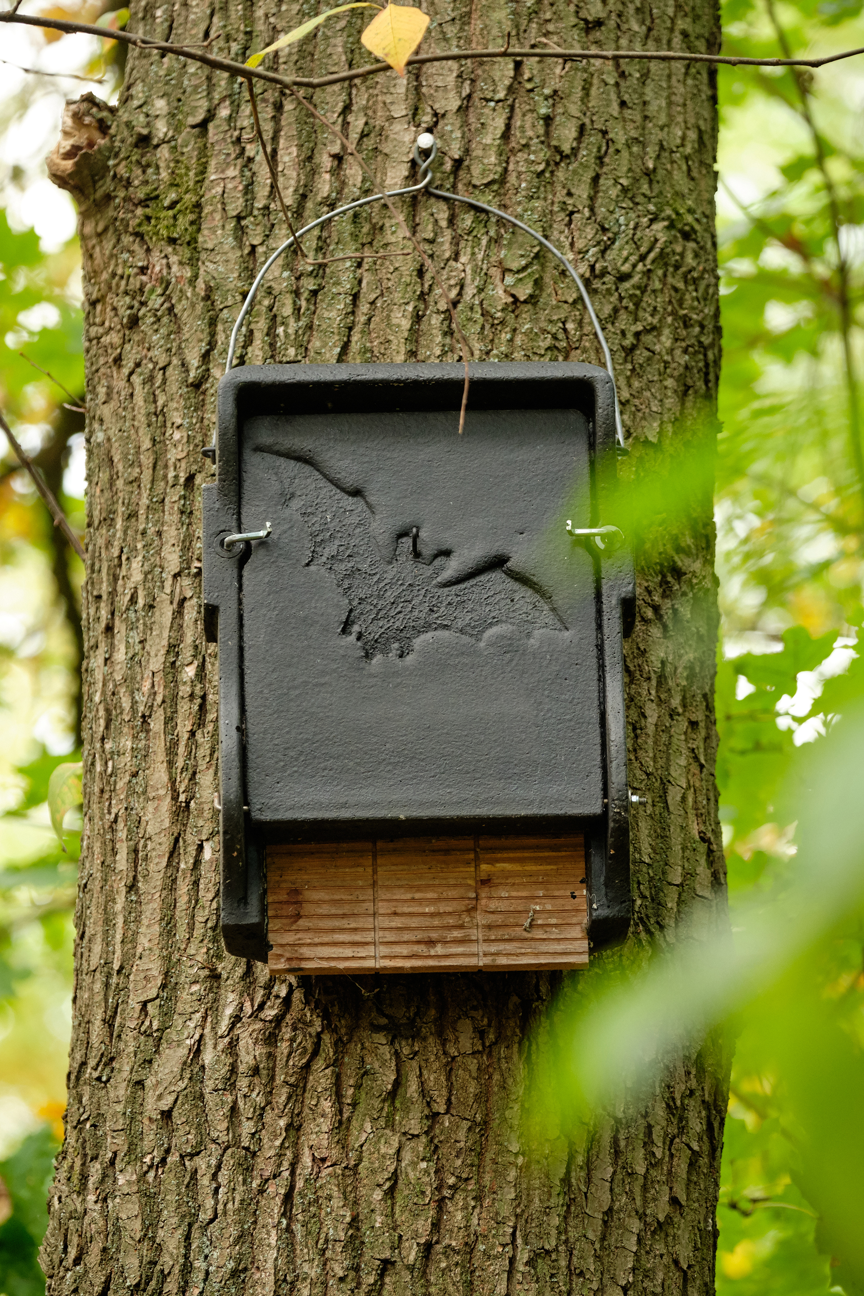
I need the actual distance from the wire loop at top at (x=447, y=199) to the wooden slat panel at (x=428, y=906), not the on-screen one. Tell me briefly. 0.478 metres or so.
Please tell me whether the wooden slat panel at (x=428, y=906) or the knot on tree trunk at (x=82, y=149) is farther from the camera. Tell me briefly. The knot on tree trunk lies farther out.
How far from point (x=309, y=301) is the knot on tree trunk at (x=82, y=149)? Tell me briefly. The distance is about 0.219 metres.
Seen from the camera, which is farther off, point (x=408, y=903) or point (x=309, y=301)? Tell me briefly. Point (x=309, y=301) is farther.
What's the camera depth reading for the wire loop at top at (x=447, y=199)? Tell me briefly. Maybe 0.997 metres.
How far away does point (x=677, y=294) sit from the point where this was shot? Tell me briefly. The camera is 1.042 metres from point (x=677, y=294).
